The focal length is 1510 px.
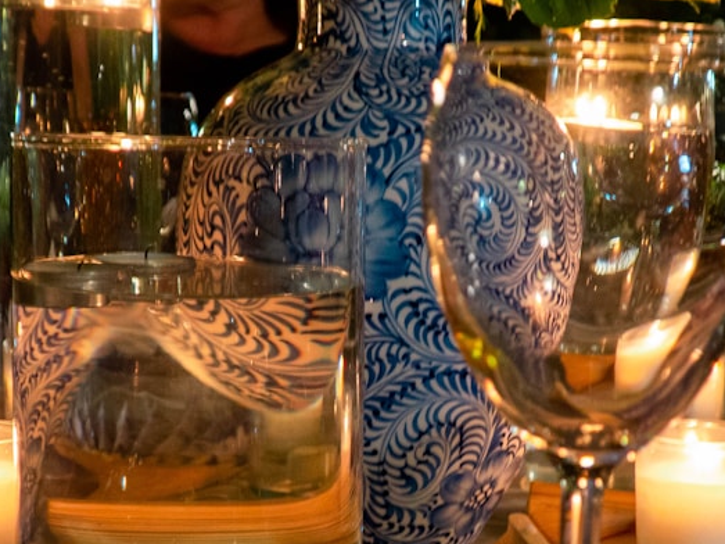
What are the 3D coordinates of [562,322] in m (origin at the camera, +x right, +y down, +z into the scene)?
(0.07, 0.02, 0.55)

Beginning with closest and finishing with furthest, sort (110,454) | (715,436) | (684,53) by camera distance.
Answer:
(684,53), (110,454), (715,436)

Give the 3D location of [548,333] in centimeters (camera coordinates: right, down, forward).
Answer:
(7, 2, 53)

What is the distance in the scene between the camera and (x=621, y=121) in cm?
55

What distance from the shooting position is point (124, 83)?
108 cm

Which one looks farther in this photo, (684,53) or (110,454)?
(110,454)

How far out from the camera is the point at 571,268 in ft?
1.89

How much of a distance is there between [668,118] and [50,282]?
31 cm

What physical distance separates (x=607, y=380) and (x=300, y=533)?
0.24m

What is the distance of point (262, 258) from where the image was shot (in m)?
0.73

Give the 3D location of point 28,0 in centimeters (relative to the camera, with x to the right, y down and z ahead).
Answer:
(-23, -19, 106)

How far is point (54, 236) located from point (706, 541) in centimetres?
38

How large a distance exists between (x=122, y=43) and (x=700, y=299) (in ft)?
2.09

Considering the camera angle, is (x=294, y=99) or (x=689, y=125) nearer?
(x=689, y=125)

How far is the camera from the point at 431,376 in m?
0.87

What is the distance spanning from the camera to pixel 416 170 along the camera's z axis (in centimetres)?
88

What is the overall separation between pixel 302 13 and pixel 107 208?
0.27m

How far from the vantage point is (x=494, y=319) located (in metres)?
0.50

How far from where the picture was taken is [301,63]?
920 mm

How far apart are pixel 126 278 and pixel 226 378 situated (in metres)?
0.07

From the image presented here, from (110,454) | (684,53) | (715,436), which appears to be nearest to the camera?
(684,53)

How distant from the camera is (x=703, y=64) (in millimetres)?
503
